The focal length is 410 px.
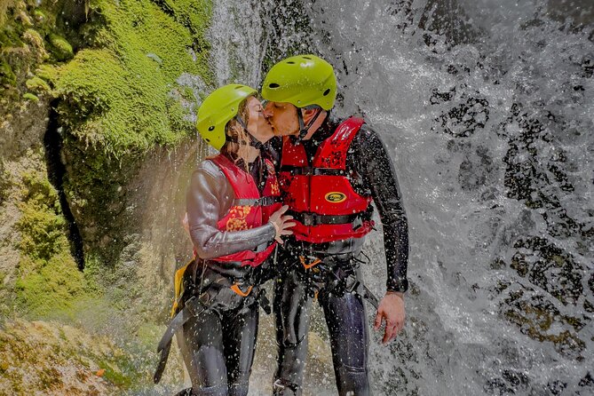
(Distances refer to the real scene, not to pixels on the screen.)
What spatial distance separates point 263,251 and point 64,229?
2398mm

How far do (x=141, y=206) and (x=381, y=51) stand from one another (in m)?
4.05

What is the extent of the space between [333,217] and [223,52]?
140 inches

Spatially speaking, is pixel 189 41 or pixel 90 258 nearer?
pixel 90 258

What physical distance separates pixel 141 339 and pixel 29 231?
1560 mm

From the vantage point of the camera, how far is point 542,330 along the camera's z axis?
5.78m

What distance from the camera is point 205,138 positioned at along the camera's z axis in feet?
8.61

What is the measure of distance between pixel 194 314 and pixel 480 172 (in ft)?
16.5

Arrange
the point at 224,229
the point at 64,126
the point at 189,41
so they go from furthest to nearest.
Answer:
the point at 189,41 → the point at 64,126 → the point at 224,229

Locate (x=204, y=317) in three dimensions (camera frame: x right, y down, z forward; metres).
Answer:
(-0.58, 0.75, 2.55)

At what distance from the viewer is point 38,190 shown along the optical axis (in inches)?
146

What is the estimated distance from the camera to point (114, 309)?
4.16 metres

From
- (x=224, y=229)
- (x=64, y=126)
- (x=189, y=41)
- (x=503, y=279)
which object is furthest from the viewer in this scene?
(x=503, y=279)

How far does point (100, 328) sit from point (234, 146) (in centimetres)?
262

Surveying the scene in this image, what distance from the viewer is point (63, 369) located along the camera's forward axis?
3424 millimetres

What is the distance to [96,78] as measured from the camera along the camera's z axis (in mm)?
3857

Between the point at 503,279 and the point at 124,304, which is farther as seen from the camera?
the point at 503,279

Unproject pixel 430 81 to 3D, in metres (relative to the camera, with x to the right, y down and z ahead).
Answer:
(1.95, -1.71, 5.98)

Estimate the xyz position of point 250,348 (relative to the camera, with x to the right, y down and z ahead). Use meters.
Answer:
(-0.31, 1.00, 2.71)

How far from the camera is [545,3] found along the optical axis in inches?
226

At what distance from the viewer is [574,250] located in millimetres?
6402

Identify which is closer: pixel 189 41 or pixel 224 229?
pixel 224 229

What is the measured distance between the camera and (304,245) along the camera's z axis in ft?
9.32
